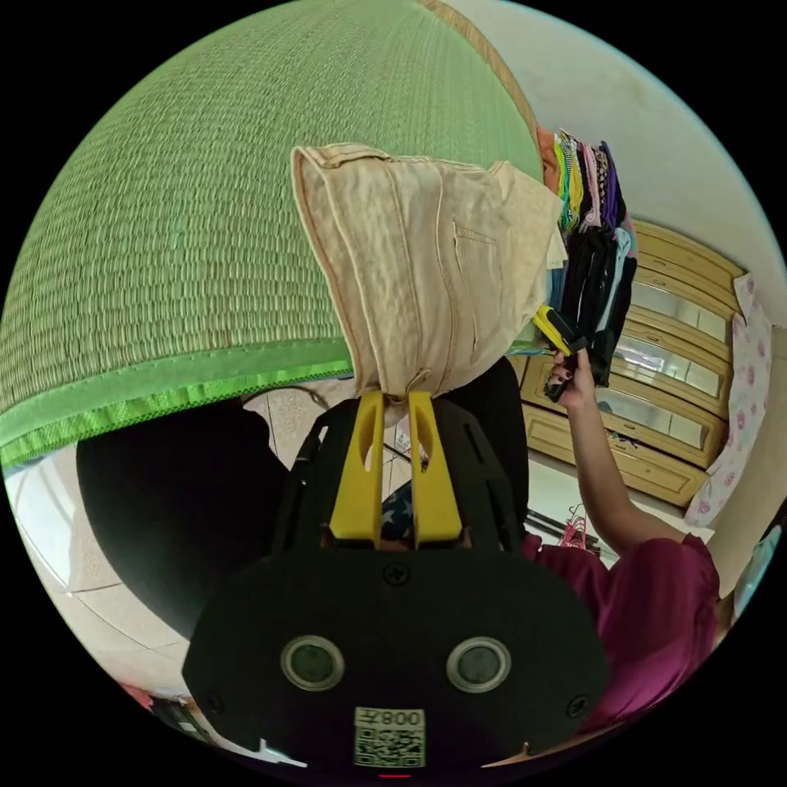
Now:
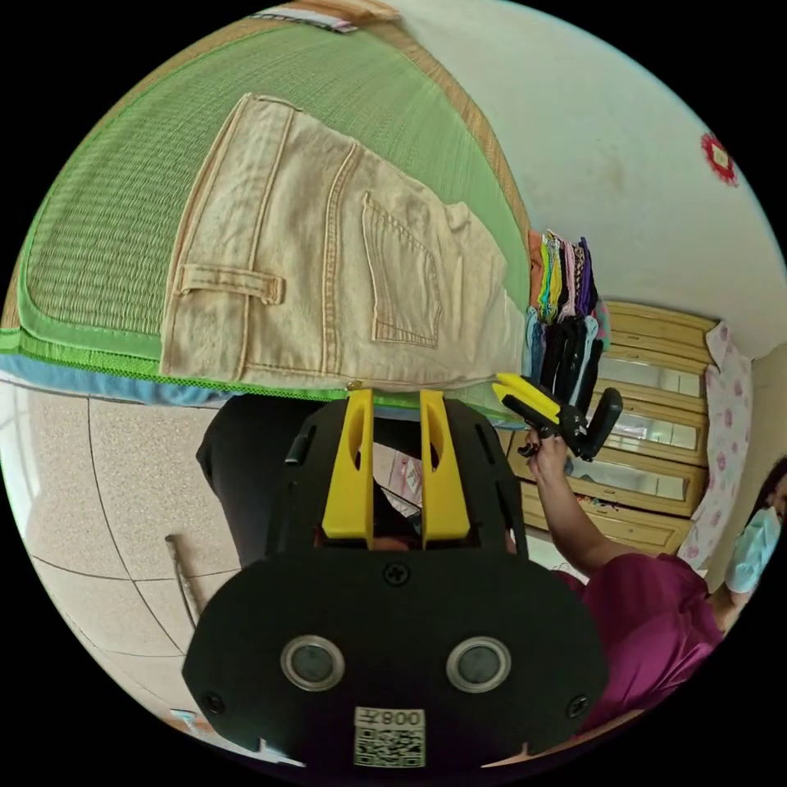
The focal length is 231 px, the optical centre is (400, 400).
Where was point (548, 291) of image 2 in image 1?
[567, 196]
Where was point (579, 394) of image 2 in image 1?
[609, 318]
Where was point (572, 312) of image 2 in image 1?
[597, 222]
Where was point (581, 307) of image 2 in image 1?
[608, 217]
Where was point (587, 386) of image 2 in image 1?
[618, 310]
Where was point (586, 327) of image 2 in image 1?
[617, 241]
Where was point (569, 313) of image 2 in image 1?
[593, 223]
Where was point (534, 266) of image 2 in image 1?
[548, 167]
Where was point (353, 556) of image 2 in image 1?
on the gripper
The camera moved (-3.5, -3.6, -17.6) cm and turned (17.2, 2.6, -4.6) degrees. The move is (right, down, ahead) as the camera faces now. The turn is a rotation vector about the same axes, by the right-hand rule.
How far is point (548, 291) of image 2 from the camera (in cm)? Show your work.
Same point in image 1: (567, 196)
Lens distortion: too large to triangulate
Depth by eye ~ 120.2 cm
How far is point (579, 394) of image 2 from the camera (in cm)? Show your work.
Same point in image 1: (609, 318)
Lens distortion: too large to triangulate
Depth by eye ~ 101.5 cm
